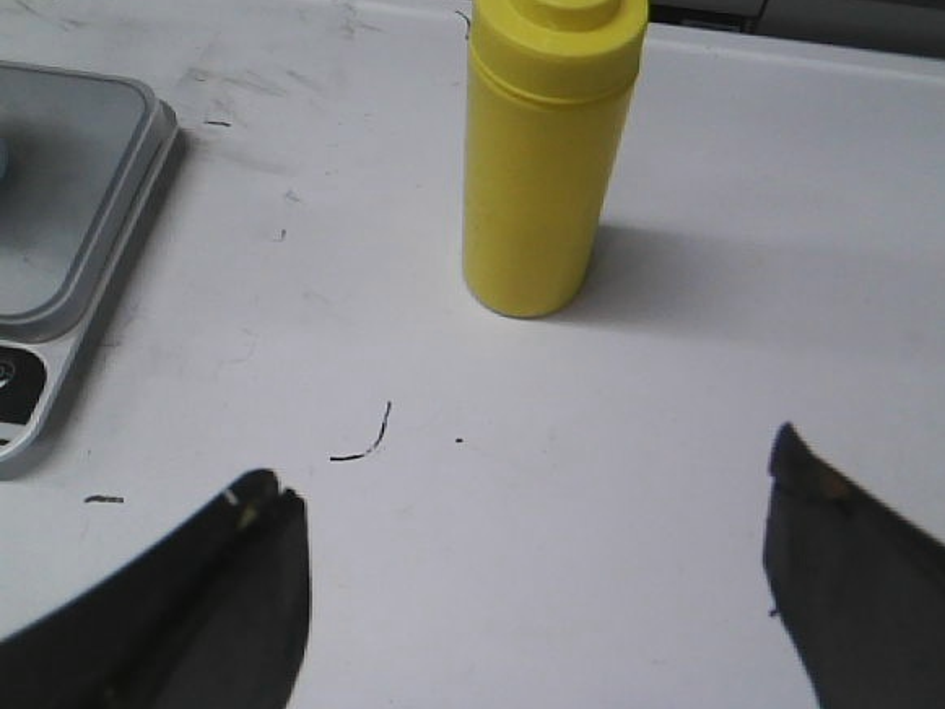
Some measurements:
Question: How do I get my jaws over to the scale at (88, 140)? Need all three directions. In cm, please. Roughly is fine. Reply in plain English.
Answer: 21 centimetres left, 1 centimetre up and 28 centimetres forward, relative to the hand.

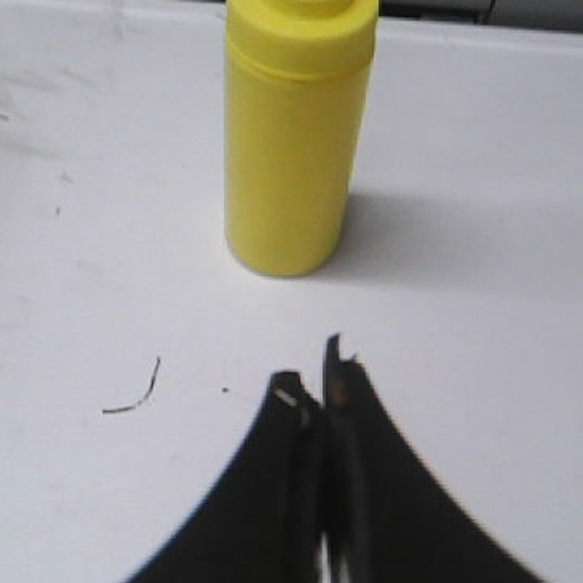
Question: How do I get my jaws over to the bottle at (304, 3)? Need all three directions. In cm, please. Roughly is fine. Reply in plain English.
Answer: 0 centimetres left, 4 centimetres up and 20 centimetres forward, relative to the hand.

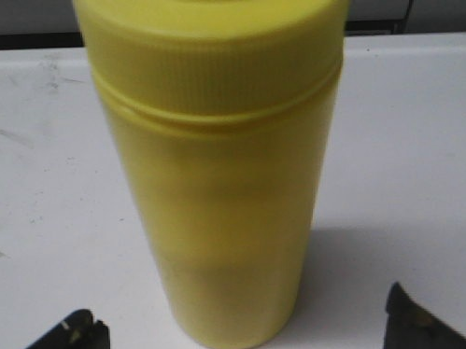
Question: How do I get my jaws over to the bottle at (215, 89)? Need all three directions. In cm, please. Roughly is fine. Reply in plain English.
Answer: 1 centimetre left, 6 centimetres up and 0 centimetres back, relative to the hand.

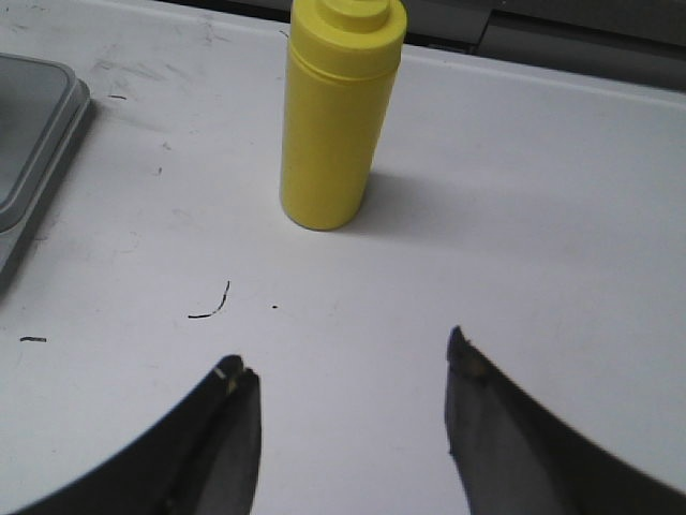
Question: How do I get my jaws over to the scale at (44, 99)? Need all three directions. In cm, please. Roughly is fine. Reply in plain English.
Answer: 21 centimetres left, 4 centimetres up and 29 centimetres forward, relative to the hand.

